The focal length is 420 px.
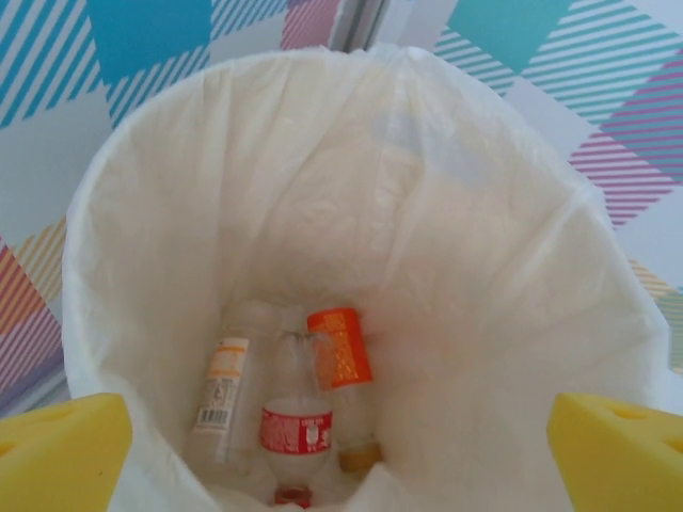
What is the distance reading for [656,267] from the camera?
1.405ft

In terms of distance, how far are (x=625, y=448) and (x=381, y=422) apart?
346 millimetres

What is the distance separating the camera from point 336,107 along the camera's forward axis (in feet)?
0.873

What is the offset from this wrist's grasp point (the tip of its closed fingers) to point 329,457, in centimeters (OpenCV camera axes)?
(-0.6, 14.0, 27.3)

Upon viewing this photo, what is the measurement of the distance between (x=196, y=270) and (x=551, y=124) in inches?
13.99

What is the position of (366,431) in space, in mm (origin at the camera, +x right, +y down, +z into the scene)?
(29, 162, 389)

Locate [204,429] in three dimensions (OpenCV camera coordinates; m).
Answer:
(-0.108, 0.142, 0.344)

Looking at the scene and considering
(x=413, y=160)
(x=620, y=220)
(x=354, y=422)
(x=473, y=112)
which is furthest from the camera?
(x=620, y=220)

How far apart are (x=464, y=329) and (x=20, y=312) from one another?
342mm

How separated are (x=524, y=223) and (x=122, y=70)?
268 mm

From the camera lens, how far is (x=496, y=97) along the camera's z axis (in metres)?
0.244

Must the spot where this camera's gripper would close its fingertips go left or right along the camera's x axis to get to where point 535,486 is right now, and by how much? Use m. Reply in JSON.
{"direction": "right", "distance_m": 0.098}

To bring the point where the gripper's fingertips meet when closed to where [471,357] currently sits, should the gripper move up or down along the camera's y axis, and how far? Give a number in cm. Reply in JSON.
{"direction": "down", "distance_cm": 4.1}

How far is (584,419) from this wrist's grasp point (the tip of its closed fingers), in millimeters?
49

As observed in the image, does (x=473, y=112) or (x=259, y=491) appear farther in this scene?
(x=259, y=491)

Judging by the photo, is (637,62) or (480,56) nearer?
(637,62)

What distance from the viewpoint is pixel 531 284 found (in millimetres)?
272

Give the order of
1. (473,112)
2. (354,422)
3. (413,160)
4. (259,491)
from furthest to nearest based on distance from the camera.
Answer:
(354,422), (259,491), (413,160), (473,112)

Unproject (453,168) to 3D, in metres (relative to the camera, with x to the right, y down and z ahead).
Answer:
(0.080, -0.061, 0.284)

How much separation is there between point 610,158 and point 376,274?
0.249m

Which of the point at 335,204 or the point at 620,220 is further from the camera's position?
the point at 620,220

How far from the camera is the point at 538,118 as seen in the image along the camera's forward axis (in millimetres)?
409

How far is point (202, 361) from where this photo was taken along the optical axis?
0.373 meters

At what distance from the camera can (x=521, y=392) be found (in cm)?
24.9

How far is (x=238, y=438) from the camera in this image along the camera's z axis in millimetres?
347

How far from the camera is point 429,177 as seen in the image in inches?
11.72
